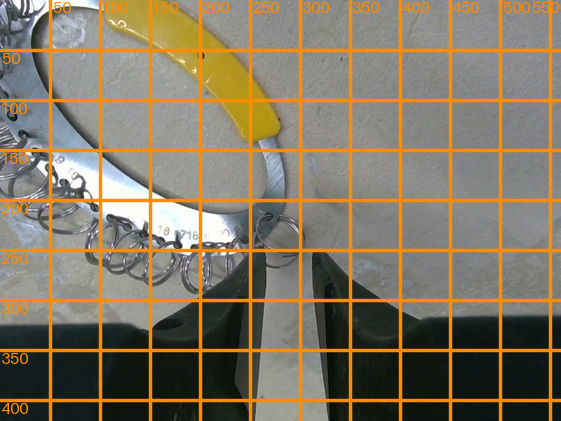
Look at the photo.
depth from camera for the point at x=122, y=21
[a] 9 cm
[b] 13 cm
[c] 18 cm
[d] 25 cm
b
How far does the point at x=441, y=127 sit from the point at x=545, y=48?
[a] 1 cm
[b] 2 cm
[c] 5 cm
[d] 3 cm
c
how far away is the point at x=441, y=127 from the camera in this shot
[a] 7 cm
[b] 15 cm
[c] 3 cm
b
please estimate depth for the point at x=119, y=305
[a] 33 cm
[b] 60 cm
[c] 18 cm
c
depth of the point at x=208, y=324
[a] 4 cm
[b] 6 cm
b
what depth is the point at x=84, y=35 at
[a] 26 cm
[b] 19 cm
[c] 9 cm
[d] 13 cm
d
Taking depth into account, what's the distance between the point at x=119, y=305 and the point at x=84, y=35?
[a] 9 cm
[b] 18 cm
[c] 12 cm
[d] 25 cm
c
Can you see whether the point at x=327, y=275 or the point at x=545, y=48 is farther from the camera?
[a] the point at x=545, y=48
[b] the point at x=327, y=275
a
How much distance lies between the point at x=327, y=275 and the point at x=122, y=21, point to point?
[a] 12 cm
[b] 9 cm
a
